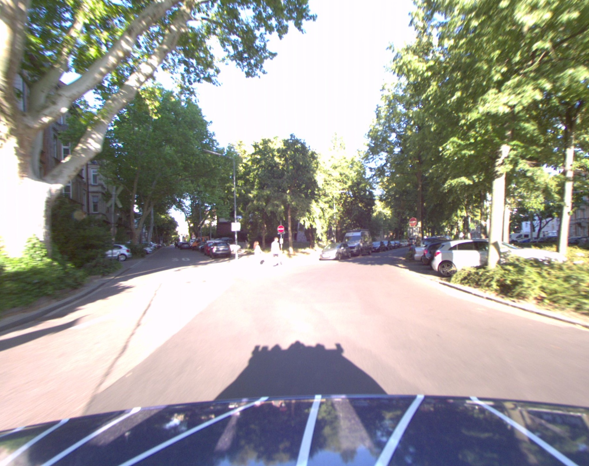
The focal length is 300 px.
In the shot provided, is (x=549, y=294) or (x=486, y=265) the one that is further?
(x=486, y=265)

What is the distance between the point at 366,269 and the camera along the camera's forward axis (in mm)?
15215

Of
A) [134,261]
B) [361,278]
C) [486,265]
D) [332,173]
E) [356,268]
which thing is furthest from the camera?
[332,173]

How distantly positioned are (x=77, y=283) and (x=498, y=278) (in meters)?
12.6

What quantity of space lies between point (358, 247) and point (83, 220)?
21014 mm

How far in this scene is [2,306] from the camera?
733 cm

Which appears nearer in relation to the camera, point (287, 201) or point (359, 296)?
point (359, 296)

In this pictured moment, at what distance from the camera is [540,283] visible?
624 cm

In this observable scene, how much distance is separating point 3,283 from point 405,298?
10295 mm

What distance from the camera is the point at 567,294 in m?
5.74

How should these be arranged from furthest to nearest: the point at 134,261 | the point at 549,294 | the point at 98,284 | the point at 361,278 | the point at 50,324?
the point at 134,261, the point at 98,284, the point at 361,278, the point at 50,324, the point at 549,294

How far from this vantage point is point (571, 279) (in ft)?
20.4

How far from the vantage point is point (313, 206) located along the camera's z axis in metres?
27.1

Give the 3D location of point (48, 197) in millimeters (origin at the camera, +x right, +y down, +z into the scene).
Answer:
(-7162, -1019, 9605)

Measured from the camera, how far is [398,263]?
18.1m

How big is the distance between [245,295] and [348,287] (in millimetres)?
3251

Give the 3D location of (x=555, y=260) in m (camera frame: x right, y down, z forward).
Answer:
(7.10, 0.75, 7.57)

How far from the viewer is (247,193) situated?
27491 millimetres

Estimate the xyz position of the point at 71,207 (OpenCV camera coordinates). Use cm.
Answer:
(-938, -105, 1383)

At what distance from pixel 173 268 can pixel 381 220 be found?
43241 mm

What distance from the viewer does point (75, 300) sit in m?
9.25

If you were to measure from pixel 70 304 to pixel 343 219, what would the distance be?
1161 inches

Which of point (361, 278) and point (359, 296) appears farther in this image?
point (361, 278)
